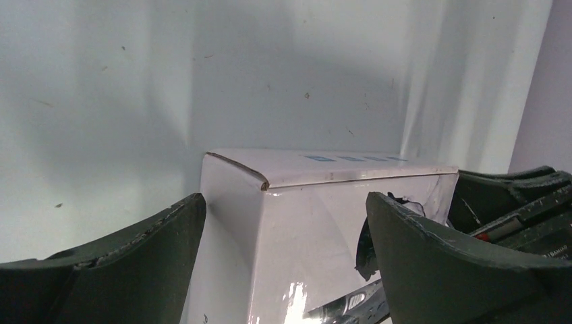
> Which one's nearer, the point at 73,230 or the point at 237,123? Tell me briefly.
Going with the point at 73,230.
> Which one's nearer, the point at 50,306 or the point at 117,191? Tell me briefly.
Going with the point at 50,306.
> Which one's nearer, the point at 434,264 or the point at 525,87? Tell me briefly.
Going with the point at 434,264.
> Say the depth of the point at 326,195. A rough figure will do. Tell me briefly.
6 inches from the camera.
> Next, the distance between the point at 237,123 and the point at 326,195. A rough figure will do. Answer in a sentence.
My estimate is 3 inches.
> Distance from the point at 73,230 to the point at 50,306? A rough figure will do. Tell me briefly.
4 inches or so.
